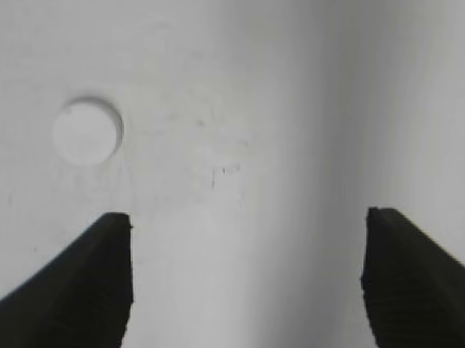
width (the cap) (centimetres): 4.3
range to the cap (centimetres): 31.6
